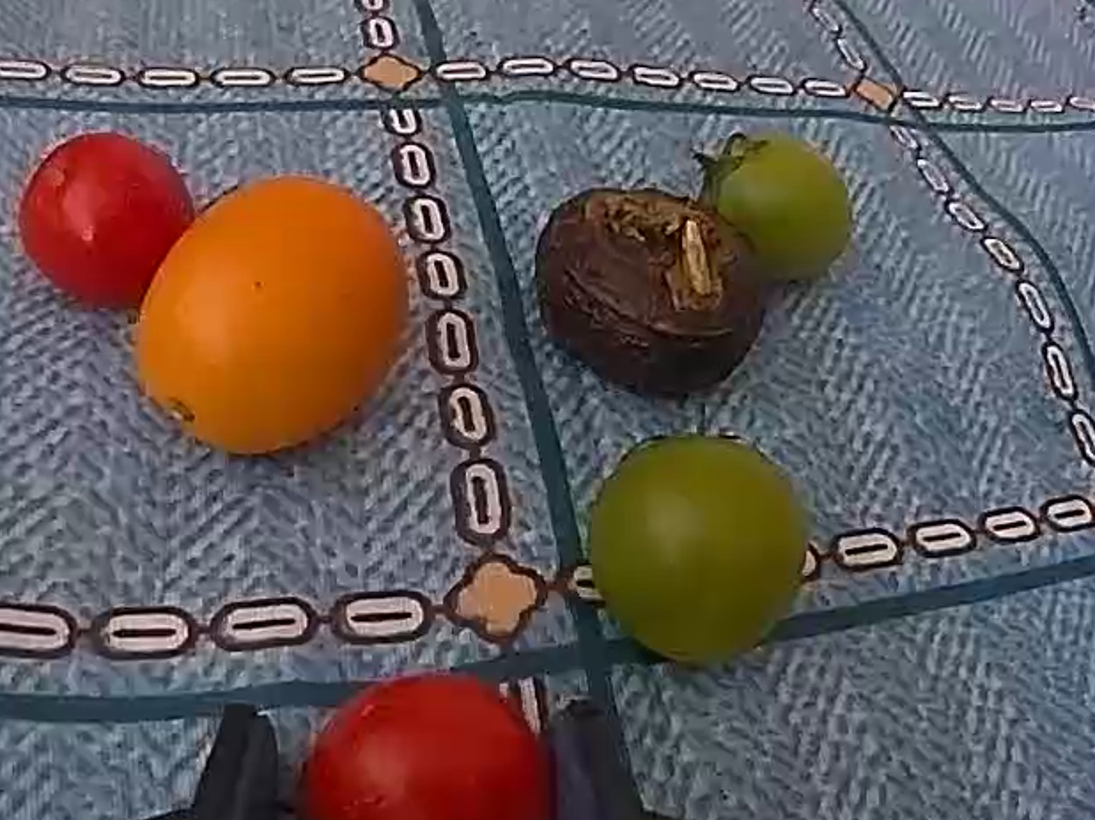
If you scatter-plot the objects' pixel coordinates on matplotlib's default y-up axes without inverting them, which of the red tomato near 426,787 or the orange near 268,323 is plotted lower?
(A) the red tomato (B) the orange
B
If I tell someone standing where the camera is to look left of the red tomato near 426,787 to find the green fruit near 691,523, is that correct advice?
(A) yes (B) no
B
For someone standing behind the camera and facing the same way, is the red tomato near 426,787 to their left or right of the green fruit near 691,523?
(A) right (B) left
B
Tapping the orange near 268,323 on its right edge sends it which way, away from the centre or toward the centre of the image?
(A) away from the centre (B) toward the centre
A
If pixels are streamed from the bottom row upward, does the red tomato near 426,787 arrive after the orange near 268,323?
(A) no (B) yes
A
